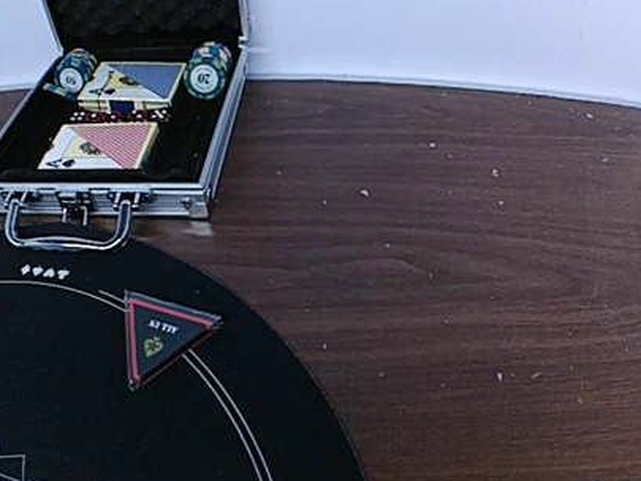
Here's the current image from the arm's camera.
[INFO] the spot at (x=309, y=217) or the spot at (x=233, y=138) nearer camera: the spot at (x=309, y=217)
[INFO] camera depth of the spot at (x=79, y=78): 465 millimetres
[INFO] line length the spot at (x=309, y=217) to the spot at (x=303, y=334): 99 millimetres
[INFO] the spot at (x=610, y=439) or the spot at (x=472, y=143) nearer camera: the spot at (x=610, y=439)
[INFO] spatial distance the spot at (x=610, y=439) to the spot at (x=233, y=138): 366 millimetres
[INFO] range the spot at (x=472, y=143) to the spot at (x=79, y=78): 371 millimetres
[INFO] the spot at (x=307, y=318) observed depth: 329 millimetres
